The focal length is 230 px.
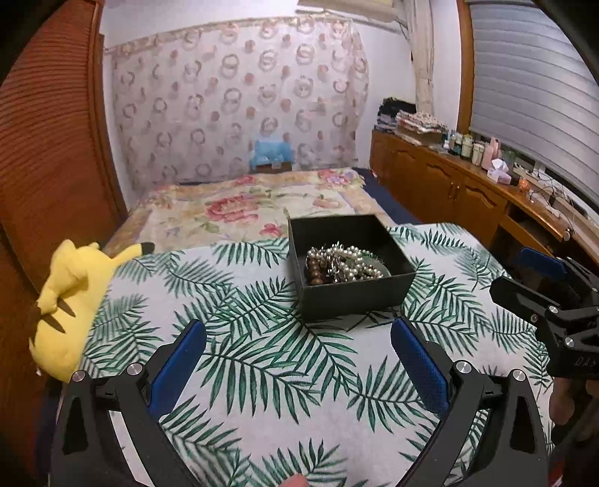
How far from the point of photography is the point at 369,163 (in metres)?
2.171

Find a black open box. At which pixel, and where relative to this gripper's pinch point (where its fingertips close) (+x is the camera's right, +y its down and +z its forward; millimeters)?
[359, 296], offset (63, 9, 104)

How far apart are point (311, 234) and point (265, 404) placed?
226mm

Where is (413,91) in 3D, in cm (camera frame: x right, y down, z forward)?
(115.5, -164.2, 167.6)

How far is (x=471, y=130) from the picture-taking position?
4.202 feet

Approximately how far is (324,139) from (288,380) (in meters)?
2.107

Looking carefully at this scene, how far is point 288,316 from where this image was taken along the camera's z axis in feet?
0.840

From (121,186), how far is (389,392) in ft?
8.244

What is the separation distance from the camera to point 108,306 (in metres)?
0.245

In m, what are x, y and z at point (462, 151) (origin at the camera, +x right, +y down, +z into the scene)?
(1.244, -0.785, 1.299)

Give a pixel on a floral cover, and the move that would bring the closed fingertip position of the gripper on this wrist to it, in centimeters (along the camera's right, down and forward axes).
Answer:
[254,206], offset (-21.5, -27.0, 95.5)

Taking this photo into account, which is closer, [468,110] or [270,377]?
[270,377]

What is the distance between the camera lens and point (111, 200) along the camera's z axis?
91.5cm

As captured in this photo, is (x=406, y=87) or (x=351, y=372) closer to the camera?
(x=351, y=372)

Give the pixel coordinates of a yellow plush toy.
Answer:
(71, 300)

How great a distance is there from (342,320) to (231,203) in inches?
39.56

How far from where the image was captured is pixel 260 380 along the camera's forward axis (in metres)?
0.196

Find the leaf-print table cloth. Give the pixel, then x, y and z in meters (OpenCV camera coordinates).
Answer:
(262,359), at (-0.037, 0.105, 0.213)

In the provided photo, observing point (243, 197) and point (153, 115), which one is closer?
point (243, 197)

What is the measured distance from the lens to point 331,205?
1092 mm

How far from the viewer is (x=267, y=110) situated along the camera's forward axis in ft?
5.576
